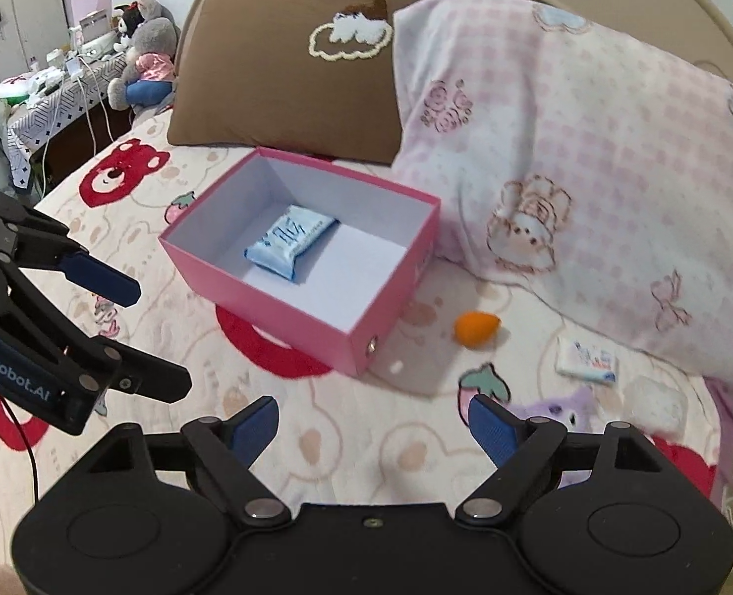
Q1. Which is the more faraway one, pixel x=202, y=183 or pixel x=593, y=295?
A1. pixel x=202, y=183

Q2. depth of pixel x=84, y=313
(in m) Number only.
A2. 0.461

Q3. Which is further into the scene, pixel x=421, y=249 or pixel x=536, y=407?
A3. pixel x=421, y=249

